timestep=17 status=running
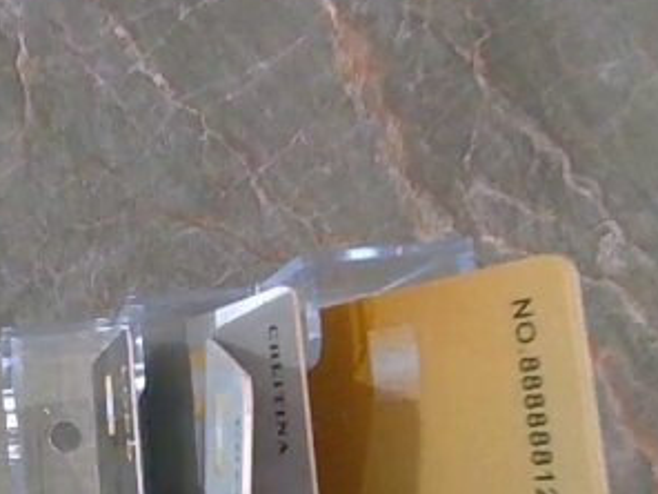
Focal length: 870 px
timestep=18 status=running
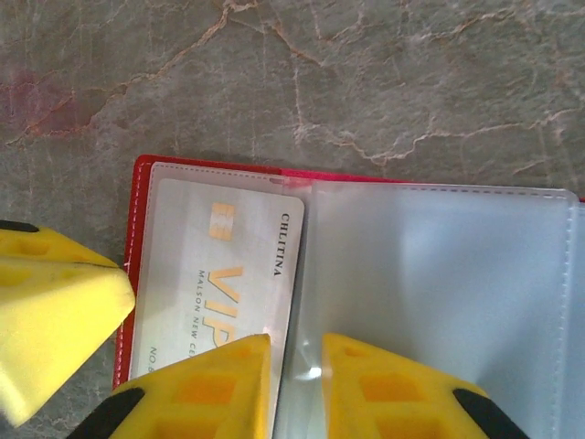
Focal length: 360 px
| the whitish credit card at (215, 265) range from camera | 11.0 cm |
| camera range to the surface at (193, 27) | 12.8 cm |
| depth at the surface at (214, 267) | 11.0 cm |
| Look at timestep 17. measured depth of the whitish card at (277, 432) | 11.4 cm |
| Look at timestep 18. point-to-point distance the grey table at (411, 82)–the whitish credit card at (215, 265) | 7.6 cm |
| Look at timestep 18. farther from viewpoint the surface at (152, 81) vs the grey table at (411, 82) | the surface at (152, 81) |
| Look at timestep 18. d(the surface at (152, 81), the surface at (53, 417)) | 15.8 cm |
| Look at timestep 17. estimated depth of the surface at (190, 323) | 14.0 cm |
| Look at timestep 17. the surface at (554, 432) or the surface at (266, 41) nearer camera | the surface at (554, 432) |
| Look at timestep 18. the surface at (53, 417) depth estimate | 16.4 cm |
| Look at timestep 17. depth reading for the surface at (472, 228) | 22.5 cm |
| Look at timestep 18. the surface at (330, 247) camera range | 9.6 cm |
